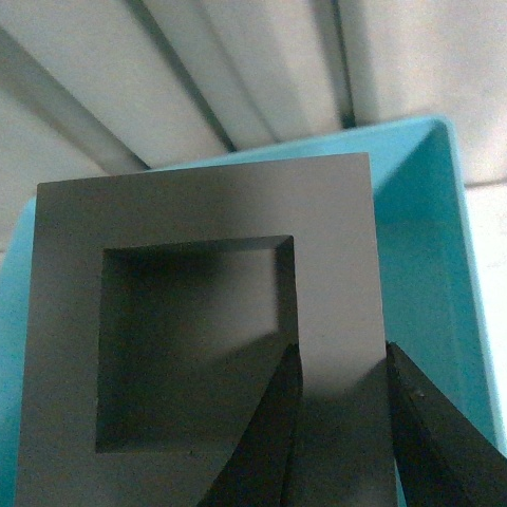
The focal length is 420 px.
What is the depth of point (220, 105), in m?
0.253
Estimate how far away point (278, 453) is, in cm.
6.7
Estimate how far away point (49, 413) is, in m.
0.094
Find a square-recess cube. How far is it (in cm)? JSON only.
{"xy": [179, 279], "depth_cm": 11.2}
